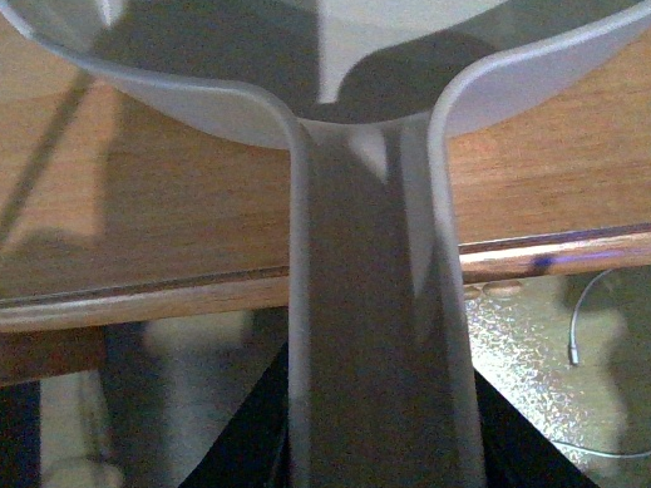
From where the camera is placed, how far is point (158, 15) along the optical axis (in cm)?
17.9

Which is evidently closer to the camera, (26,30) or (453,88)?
(453,88)

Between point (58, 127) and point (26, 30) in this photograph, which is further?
point (58, 127)

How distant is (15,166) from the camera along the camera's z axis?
17.5 cm

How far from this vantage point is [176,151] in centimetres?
17.0

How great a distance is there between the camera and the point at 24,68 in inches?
7.11

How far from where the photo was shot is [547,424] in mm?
610

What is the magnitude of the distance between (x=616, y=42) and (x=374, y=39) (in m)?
0.087

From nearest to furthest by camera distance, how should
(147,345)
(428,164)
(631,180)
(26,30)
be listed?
(428,164), (26,30), (631,180), (147,345)

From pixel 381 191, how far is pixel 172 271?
0.291ft

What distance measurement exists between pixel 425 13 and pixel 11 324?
17.6 centimetres

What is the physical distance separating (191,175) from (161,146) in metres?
0.015

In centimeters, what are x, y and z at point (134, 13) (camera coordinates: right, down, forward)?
(-6.8, -8.3, 18.0)

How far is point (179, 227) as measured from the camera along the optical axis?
16.6 centimetres

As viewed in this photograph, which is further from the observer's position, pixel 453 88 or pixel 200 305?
pixel 200 305

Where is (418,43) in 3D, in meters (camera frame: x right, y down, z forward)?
(0.031, -0.067, 0.168)

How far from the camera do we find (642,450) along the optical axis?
59.6cm

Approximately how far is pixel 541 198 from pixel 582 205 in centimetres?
1.2

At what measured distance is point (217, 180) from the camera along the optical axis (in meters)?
0.167

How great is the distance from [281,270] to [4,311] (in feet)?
0.317

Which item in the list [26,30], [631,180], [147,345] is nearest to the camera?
[26,30]

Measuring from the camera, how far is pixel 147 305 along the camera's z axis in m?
0.168

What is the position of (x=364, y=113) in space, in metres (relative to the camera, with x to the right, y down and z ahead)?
(0.013, -0.042, 0.164)
